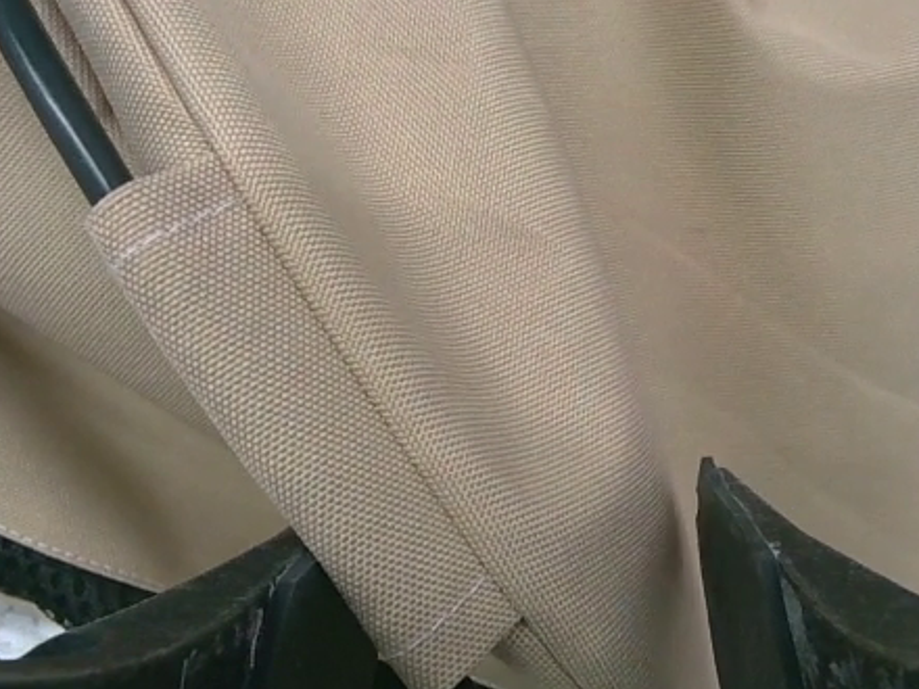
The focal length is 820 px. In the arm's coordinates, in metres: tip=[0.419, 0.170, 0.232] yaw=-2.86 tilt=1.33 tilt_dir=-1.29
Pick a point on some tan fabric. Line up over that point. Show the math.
Tan fabric: pixel (548, 188)
Where the gripper would land: (546, 488)
Gap right in the image: about 0.001 m
Gap up in the image: about 0.048 m
Image right, in the arm's axes = (cos(yaw), sin(yaw)) = (cos(-2.86), sin(-2.86)) = (-0.961, -0.278)
Image up, in the arm's axes = (-sin(yaw), cos(yaw)) = (0.278, -0.961)
Move = gap right * image right + gap up * image up = 0.001 * (-0.961, -0.278) + 0.048 * (0.278, -0.961) = (0.012, -0.046) m
Target = tip + move = (0.419, 0.170) + (0.012, -0.046) = (0.431, 0.124) m
Distance to move = sqrt(0.012^2 + (-0.046)^2) = 0.048 m
Lined up before moving (within 0.02 m)? 0.048 >= 0.02, so no
